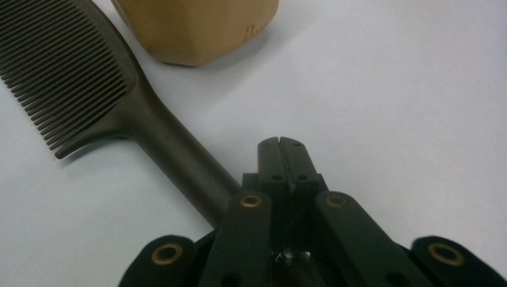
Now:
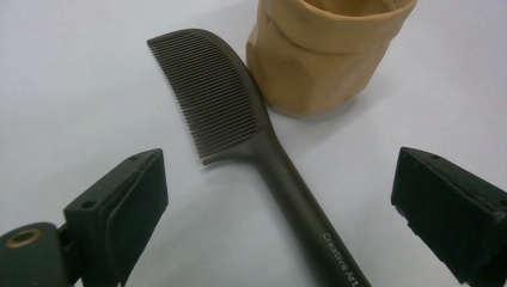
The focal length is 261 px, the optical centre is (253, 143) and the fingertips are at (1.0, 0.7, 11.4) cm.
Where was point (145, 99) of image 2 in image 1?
out of view
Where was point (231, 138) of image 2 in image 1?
[91, 112]
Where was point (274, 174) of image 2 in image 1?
[156, 146]
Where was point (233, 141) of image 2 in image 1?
[95, 116]
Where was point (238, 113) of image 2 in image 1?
[96, 74]
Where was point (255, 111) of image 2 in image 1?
[120, 66]
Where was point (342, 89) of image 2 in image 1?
[234, 17]
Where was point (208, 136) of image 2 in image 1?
[57, 118]
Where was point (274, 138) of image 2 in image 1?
[152, 96]
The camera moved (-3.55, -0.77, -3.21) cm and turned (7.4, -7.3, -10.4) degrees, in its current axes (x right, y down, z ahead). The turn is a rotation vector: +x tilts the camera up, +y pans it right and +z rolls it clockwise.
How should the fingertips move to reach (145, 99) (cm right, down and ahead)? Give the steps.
In image 1: out of view, so can't triangulate
Depth by eye ≈ 16.2 cm
Right of the camera = (x - centre x) × depth / focal length = (145 - 253) × 16.2 / 261 = -6.7 cm
Down from the camera = (y - centre y) × depth / focal length = (99 - 143) × 16.2 / 261 = -2.7 cm
Offset = (right, down, depth) - fingertips = (-6.7, -2.7, 16.2) - (1.0, 0.7, 11.4) = (-7.7, -3.4, 4.8) cm
Would closing now pinch that exact spot? no
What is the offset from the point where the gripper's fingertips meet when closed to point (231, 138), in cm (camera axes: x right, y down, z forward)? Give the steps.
In image 1: (91, 112)
Lens distortion: small
Without the rotation = (91, 112) rotated by (-7.4, 7.3, 10.4) degrees = (140, 123)
Parallax in x = 140 - 231 = -91 px
Pixels from centre = 140 - 253 = -113 px
Depth = (focal length × move right - pixels from centre × move ahead) / parallax = (261 × (-3.55) - (-113) × (-3.21)) / (-91) = (-926.55 - 362.73) / (-91) = -1289.28 / (-91) = 14.2 cm
Right of the camera = (x - centre x) × depth / focal length = (231 - 253) × 14.2 / 261 = -1.2 cm
Down from the camera = (y - centre y) × depth / focal length = (138 - 143) × 14.2 / 261 = -0.3 cm
Offset = (right, down, depth) - fingertips = (-1.2, -0.3, 14.2) - (1.0, 0.7, 11.4) = (-2.2, -1.0, 2.8) cm
Would closing now pinch that exact spot? no
